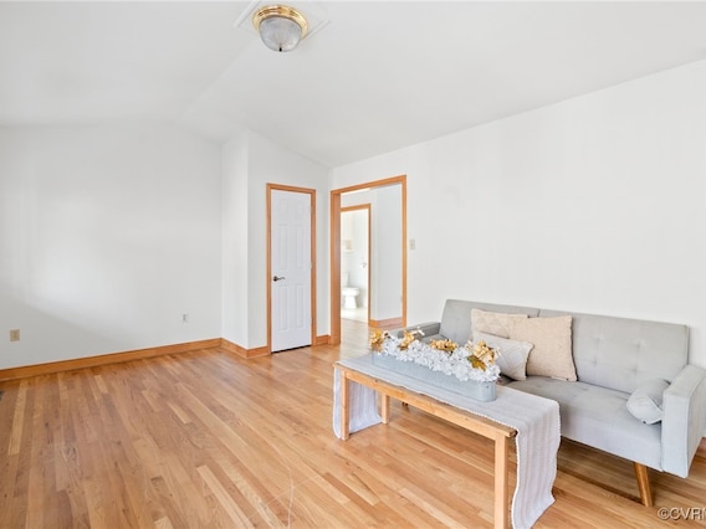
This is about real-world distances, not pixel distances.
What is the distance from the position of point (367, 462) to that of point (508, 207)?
7.24ft

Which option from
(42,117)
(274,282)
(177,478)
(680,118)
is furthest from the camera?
(274,282)

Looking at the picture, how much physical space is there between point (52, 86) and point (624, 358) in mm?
4282

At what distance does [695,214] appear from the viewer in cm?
232

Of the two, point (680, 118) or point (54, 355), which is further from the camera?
point (54, 355)

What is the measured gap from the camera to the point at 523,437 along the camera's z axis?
65.3 inches

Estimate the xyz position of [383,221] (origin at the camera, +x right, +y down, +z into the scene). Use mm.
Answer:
(482, -690, 6262)

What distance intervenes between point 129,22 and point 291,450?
8.75 ft

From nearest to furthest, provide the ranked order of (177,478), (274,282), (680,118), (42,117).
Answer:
(177,478), (680,118), (42,117), (274,282)

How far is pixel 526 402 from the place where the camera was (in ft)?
6.19

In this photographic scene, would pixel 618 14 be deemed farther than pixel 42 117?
No

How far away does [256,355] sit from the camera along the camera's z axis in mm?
4343

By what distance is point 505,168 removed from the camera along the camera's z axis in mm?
3204

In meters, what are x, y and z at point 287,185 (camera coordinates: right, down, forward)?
(-0.79, -0.95, 4.62)

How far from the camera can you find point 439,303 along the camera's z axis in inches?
146

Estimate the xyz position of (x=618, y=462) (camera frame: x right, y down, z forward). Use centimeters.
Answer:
(150, 112, 225)

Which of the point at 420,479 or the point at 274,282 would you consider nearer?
the point at 420,479

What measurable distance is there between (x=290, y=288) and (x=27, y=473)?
296cm

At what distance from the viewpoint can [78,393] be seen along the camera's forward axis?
3182mm

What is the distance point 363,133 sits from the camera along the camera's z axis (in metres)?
3.84

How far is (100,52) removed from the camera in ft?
7.98

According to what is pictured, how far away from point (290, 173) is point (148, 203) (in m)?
1.64

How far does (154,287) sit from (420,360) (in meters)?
3.41
